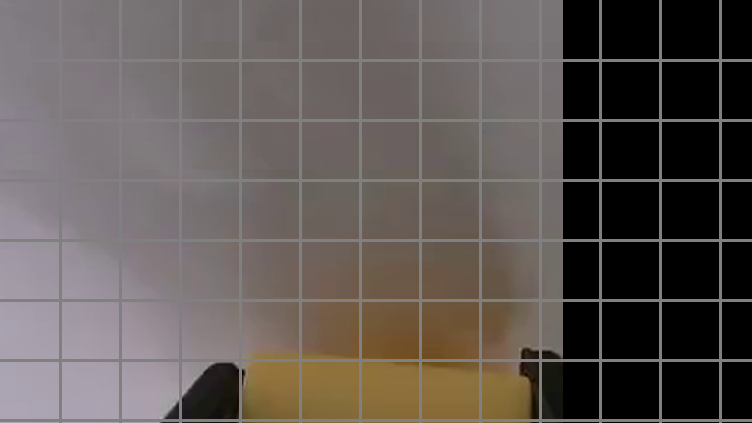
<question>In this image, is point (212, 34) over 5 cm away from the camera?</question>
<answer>Yes</answer>
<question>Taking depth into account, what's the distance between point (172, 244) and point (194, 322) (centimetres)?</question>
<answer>1.6</answer>
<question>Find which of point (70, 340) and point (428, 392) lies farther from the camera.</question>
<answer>point (70, 340)</answer>
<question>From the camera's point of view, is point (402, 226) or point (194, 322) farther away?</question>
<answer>point (194, 322)</answer>
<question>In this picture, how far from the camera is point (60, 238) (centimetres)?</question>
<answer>10.9</answer>
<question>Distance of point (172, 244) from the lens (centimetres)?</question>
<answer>10.5</answer>
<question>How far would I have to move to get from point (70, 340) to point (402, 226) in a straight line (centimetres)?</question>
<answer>5.9</answer>
